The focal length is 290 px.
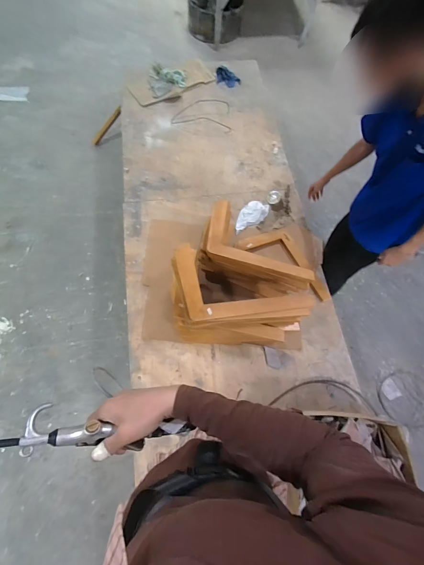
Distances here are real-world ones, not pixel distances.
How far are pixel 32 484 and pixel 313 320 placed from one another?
1.61 m

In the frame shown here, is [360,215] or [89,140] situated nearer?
[360,215]

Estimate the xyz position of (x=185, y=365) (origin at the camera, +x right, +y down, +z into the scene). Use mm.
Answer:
(-114, 366, 1253)

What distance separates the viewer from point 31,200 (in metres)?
2.06

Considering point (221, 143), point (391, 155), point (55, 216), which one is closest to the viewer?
point (391, 155)

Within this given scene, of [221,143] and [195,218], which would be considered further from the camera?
[221,143]

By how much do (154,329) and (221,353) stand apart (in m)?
0.33

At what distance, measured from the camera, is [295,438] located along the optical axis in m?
0.34

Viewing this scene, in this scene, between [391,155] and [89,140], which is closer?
[391,155]

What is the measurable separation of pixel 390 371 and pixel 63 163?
8.721ft

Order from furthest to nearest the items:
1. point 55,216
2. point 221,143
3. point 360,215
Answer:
point 55,216 > point 221,143 > point 360,215

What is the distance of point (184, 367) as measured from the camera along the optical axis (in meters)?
1.25

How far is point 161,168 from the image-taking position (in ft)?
5.38

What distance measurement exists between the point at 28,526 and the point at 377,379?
1979 millimetres

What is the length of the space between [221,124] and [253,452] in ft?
6.03

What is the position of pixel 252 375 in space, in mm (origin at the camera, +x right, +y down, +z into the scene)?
(178, 409, 1258)

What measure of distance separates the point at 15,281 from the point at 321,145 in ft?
7.46

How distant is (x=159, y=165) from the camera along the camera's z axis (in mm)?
1650

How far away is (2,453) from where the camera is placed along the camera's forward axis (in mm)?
1486

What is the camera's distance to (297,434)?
34.0 centimetres

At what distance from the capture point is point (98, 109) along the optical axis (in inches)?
92.68

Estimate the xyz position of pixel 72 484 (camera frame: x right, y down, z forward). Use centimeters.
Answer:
(-69.7, 100.9, 142.4)

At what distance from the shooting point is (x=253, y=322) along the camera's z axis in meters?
1.10
